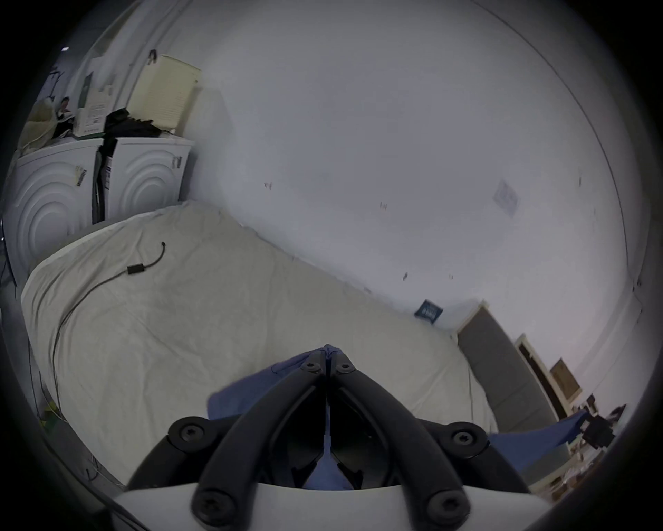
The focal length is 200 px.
Q1. Tell me the distance between the camera and the spot at pixel column 311, row 144. Report lengths in centimeters. Number only.
A1. 94.0

Q2. Tell me the distance between the camera and the spot at pixel column 340, row 185. Report lengths in centimeters. Number only.
A2. 101.0

Q3. Tell me the distance between the camera and the spot at pixel column 367, row 206. Report lengths in centimeters. Number only.
A3. 103.1

